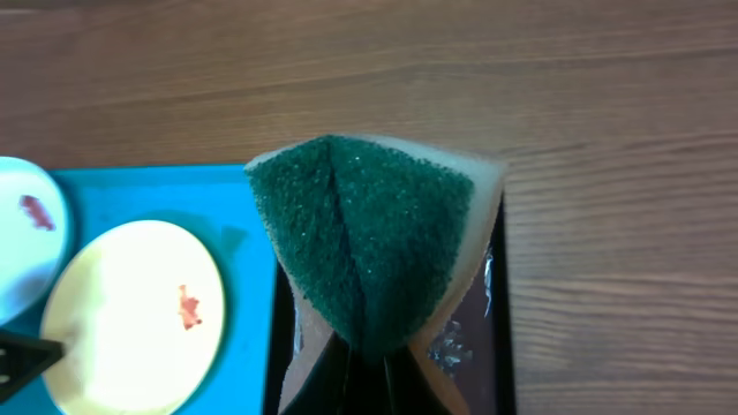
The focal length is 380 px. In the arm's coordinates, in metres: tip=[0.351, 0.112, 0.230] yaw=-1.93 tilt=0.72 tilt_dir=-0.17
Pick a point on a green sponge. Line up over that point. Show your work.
Green sponge: at (363, 235)
Where the gripper would land: (411, 322)
Error right in the picture ≈ 0.003 m
Error up in the picture ≈ 0.024 m
Picture right, in the arm's axes = (cos(yaw), sin(yaw)) = (cos(-1.93), sin(-1.93)) = (-0.352, -0.936)
Picture up, in the arm's axes = (-sin(yaw), cos(yaw)) = (0.936, -0.352)
Move = error right × picture right + error up × picture up = 0.003 × (-0.352, -0.936) + 0.024 × (0.936, -0.352) = (0.021, -0.011) m
Goal = tip + move = (0.351, 0.112) + (0.021, -0.011) = (0.372, 0.101) m
Distance to move = √(0.021² + (-0.011)²) = 0.024 m
Lined up before the move (within 0.02 m)? 0.024 ≥ 0.02, so no
